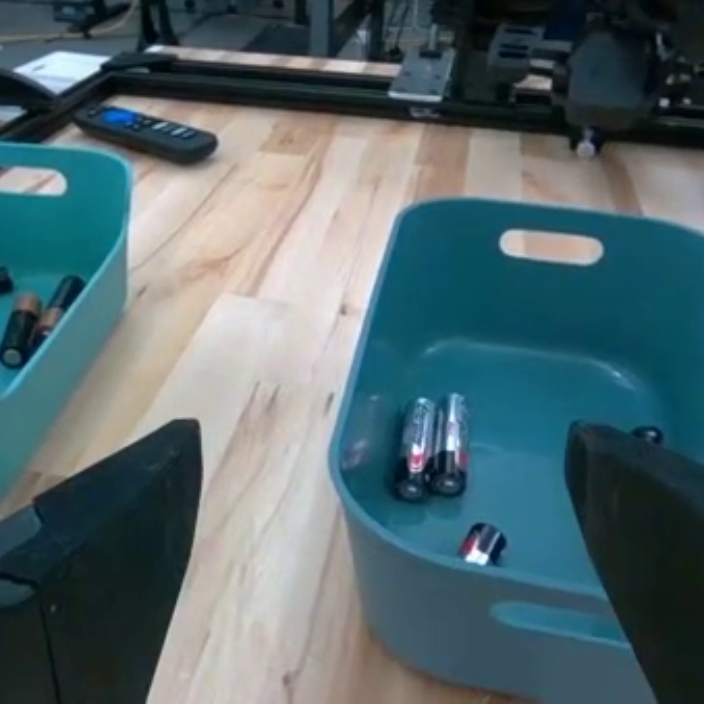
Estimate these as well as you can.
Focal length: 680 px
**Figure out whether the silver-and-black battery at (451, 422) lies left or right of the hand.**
right

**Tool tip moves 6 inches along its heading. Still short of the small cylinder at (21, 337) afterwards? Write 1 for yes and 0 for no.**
1

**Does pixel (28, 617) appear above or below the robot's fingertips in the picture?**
below

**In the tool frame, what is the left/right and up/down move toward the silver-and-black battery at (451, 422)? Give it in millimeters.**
right by 44, then down by 80

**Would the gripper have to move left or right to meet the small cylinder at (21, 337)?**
left

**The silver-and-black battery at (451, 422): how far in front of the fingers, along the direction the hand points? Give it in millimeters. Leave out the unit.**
167

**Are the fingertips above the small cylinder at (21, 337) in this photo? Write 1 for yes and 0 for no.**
0

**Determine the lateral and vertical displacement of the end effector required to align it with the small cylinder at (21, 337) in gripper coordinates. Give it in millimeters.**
left by 162, then down by 59

